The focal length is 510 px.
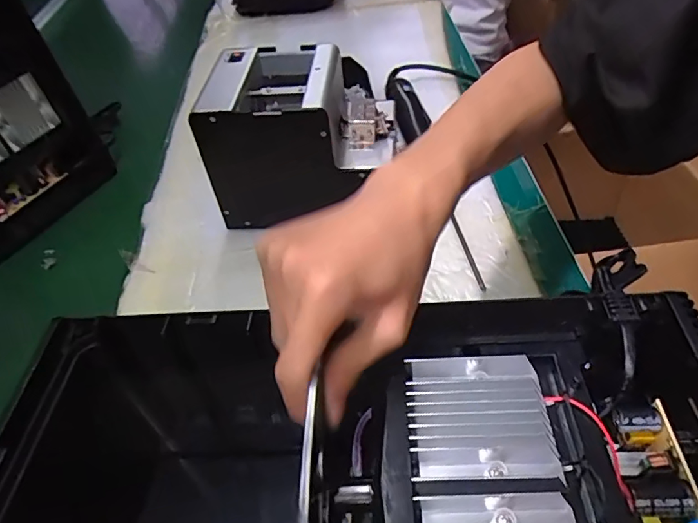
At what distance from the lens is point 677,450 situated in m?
0.251

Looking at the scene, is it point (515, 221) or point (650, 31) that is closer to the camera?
point (650, 31)

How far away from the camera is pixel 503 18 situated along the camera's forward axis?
48.22 inches

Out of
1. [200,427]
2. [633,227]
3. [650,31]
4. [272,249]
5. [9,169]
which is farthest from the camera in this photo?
[633,227]

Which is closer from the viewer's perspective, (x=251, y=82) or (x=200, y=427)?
(x=200, y=427)

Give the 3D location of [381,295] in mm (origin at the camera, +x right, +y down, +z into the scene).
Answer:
(15, 16, 233)

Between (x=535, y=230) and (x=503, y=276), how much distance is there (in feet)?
0.275

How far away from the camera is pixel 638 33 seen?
304mm

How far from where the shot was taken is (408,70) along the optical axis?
69.8cm

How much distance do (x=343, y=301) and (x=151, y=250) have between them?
37.3 centimetres

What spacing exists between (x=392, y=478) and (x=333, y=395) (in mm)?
46

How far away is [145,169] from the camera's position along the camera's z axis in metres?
0.677

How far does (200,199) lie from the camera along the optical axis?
1.895 feet

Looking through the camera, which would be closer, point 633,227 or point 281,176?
point 281,176

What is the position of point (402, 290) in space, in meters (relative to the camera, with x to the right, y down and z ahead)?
(0.025, 0.013, 0.239)

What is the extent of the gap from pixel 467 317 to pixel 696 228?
1.274m

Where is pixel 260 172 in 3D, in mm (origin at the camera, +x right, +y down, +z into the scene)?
(-86, -87, 498)

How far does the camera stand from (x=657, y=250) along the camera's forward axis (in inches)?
34.18

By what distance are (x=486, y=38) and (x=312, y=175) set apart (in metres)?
0.932

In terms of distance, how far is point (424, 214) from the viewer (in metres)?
0.259

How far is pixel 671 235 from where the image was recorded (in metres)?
1.306

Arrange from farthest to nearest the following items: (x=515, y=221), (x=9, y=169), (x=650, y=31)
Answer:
(x=9, y=169)
(x=515, y=221)
(x=650, y=31)

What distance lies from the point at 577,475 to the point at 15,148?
668 mm
